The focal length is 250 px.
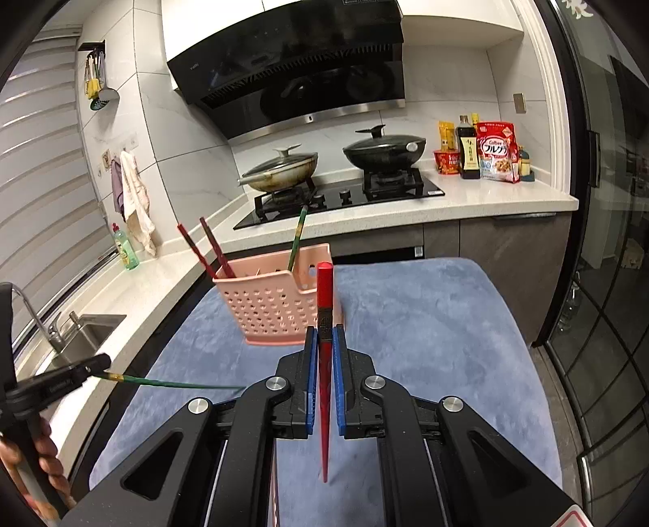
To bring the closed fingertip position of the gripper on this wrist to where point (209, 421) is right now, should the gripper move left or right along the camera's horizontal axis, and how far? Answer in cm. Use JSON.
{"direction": "left", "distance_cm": 3.4}

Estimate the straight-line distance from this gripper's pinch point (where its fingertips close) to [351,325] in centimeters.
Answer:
30.9

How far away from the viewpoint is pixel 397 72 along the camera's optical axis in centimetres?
76.5

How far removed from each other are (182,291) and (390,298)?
54.9 cm

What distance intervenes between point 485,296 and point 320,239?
1.641 feet

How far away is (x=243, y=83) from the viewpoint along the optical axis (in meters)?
0.776

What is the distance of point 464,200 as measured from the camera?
0.668m

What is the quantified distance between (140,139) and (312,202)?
718 mm

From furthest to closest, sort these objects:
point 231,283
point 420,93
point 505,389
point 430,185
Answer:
point 420,93, point 430,185, point 231,283, point 505,389

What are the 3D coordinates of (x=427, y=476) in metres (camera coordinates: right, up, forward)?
(0.022, -0.044, 0.038)

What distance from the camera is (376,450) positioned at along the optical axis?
0.235m

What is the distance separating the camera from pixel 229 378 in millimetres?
372

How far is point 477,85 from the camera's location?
0.819m

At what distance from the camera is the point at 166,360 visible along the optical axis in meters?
0.428

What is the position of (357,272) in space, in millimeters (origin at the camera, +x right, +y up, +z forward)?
(71, 1, 571)

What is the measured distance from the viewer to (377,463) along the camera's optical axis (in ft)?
0.725

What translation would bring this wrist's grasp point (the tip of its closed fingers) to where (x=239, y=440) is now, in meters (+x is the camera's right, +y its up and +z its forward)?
(-0.022, -0.004, -0.081)

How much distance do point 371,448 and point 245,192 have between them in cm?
134.7

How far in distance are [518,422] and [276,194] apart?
1.060 metres

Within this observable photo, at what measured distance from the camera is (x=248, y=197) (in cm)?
130.9

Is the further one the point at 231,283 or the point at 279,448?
the point at 231,283

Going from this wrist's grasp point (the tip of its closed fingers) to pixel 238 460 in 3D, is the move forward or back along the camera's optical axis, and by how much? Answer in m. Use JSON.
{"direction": "back", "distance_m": 0.087}

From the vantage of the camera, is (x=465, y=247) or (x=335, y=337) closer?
(x=335, y=337)

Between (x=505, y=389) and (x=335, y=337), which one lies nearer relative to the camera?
(x=335, y=337)

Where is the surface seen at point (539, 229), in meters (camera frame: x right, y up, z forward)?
(0.732, 0.149, 0.622)

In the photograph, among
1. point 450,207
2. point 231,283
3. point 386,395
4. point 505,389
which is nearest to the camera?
point 386,395

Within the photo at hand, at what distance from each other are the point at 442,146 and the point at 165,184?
3.946ft
